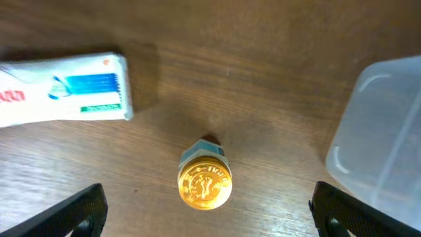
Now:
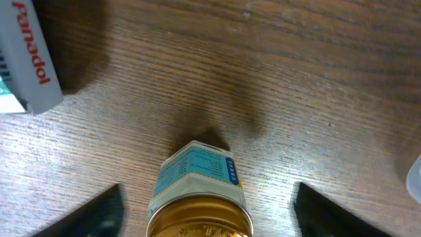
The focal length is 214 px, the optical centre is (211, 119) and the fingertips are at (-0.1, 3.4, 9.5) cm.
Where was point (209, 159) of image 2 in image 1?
[209, 146]
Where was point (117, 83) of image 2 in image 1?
[161, 107]
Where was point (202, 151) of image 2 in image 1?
[205, 143]
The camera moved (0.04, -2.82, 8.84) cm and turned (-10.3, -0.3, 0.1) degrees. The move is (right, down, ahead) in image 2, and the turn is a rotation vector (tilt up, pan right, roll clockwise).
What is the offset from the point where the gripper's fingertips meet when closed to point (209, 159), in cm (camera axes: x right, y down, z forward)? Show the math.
Match in image 1: (209, 146)
Lens distortion: small
Corrected for the turn = (209, 146) rotated by (10.3, 0.3, -0.1) degrees = (210, 107)
Parallax in y = 107 - 159 = -52 px
Pixels from centre = 107 - 119 = -12 px
Depth = (focal length * move down - pixels from centre * move ahead) / parallax = (214 * (-2.82) - (-12) * 8.84) / (-52) = (-603.48 - (-106.08)) / (-52) = -497.4 / (-52) = 9.6 cm
Right of the camera = (x - centre x) * depth / focal length = (209 - 211) * 9.6 / 214 = -0.1 cm
Down from the camera = (y - centre y) * depth / focal length = (159 - 119) * 9.6 / 214 = 1.8 cm
From the fingertips = (right, down, depth) - fingertips = (-0.1, 1.8, 9.6) - (-0.1, 3.4, 9.5) = (0.0, -1.6, 0.1) cm
Between the fingers? maybe
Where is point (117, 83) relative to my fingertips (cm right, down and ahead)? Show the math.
Match in image 1: (161, 107)
Lens distortion: small
Corrected for the turn = (161, 107) rotated by (10.3, 0.3, -0.1) degrees = (161, 68)
Parallax in x = 161 - 117 = 44 px
Pixels from centre = 161 - 211 = -50 px
Depth = (focal length * move right - pixels from centre * move ahead) / parallax = (214 * 0.04 - (-50) * 8.84) / 44 = (8.56 - (-442)) / 44 = 450.56 / 44 = 10.2 cm
Right of the camera = (x - centre x) * depth / focal length = (117 - 211) * 10.2 / 214 = -4.5 cm
Down from the camera = (y - centre y) * depth / focal length = (83 - 119) * 10.2 / 214 = -1.7 cm
From the fingertips = (right, down, depth) - fingertips = (-4.5, -1.7, 10.2) - (-0.1, 3.4, 9.5) = (-4.4, -5.1, 0.7) cm
Between the fingers? no
